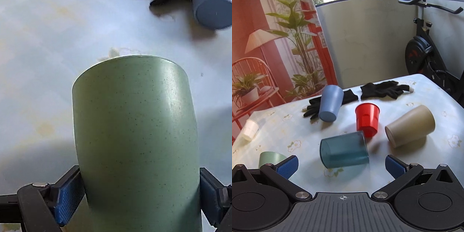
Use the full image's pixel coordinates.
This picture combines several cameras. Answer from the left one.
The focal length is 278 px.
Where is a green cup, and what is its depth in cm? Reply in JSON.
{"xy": [136, 148], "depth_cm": 11.0}
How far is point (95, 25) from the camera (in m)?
0.28
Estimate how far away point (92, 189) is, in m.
0.12
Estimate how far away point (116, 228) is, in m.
0.11
